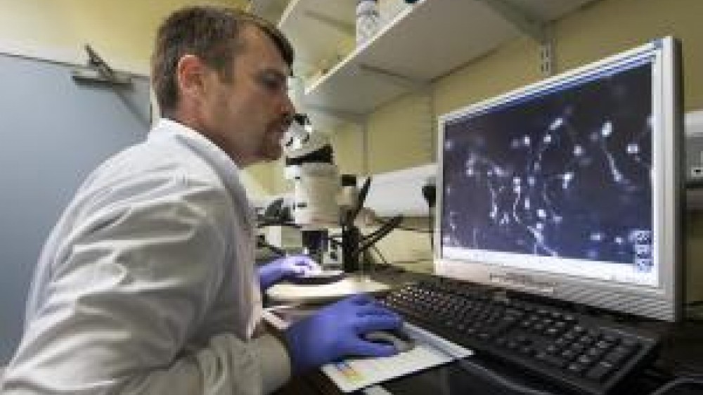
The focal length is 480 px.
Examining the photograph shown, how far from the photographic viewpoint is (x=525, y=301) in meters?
0.79

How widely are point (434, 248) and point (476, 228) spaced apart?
16cm

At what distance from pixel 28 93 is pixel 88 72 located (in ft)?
1.11

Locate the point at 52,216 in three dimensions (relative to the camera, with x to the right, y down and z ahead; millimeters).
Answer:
(-1707, 106, 2723)

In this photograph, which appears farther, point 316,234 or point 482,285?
point 316,234

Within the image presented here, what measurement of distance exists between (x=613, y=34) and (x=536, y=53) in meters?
0.22

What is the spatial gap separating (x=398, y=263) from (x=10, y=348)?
2.22 metres

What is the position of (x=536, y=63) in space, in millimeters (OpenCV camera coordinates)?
(495, -358, 1276)

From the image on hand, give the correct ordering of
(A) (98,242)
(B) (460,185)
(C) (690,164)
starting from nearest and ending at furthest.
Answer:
(A) (98,242) < (C) (690,164) < (B) (460,185)

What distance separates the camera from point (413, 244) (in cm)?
177

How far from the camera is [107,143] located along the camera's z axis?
290 cm

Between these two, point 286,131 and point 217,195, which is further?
point 286,131

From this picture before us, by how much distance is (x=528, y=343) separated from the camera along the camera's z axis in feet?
1.95

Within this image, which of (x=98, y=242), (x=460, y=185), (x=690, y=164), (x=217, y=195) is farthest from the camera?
(x=460, y=185)

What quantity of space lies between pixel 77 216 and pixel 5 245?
2439 millimetres

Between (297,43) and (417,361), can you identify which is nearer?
(417,361)

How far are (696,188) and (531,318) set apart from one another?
370mm

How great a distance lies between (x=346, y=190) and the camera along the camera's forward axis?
4.83 ft

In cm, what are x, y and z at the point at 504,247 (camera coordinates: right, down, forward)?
(28, 9, 86)

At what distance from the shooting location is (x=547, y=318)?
635 mm

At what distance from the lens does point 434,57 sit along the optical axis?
4.96 ft

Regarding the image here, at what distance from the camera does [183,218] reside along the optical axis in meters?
0.59

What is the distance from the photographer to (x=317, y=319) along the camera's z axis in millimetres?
734
